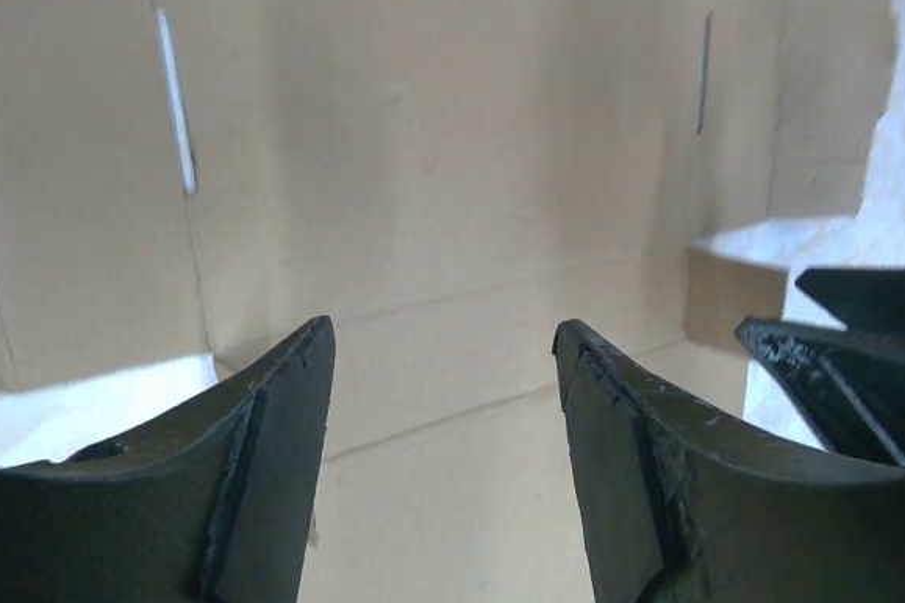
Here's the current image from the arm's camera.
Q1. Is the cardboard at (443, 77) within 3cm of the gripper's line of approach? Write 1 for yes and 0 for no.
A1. 1

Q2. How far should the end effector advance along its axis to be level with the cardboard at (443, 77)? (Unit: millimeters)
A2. 135mm

